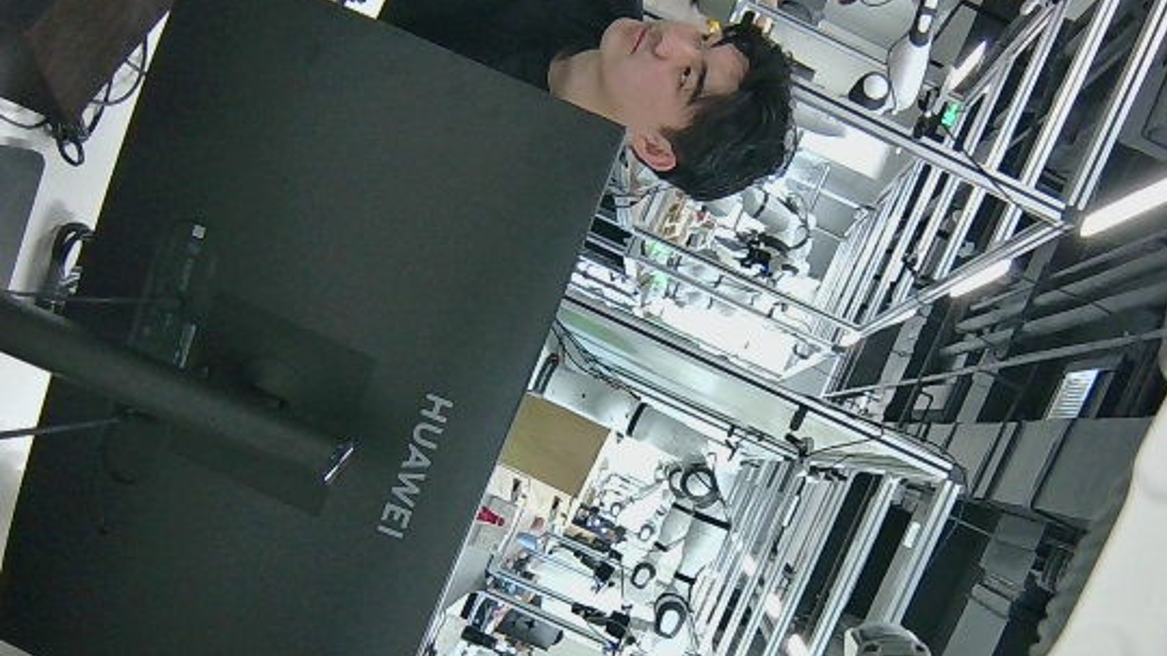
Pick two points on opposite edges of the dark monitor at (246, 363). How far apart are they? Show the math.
True size ~ 30.1 cm
Opposite edges: (92, 305), (495, 458)
Apparent size = sqrt((495 - 92)**2 + (458 - 305)**2) = 431 px
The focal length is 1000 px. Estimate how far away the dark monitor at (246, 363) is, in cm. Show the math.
Distance = focal length * true size / apparent size = 1000 * 30.1 / 431 = 69.8 cm
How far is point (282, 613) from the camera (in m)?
0.72
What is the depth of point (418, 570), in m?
0.71
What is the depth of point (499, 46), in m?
1.34
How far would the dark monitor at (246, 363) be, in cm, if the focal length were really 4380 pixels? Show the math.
Distance = focal length * true size / apparent size = 4380 * 30.1 / 431 = 305.9 cm
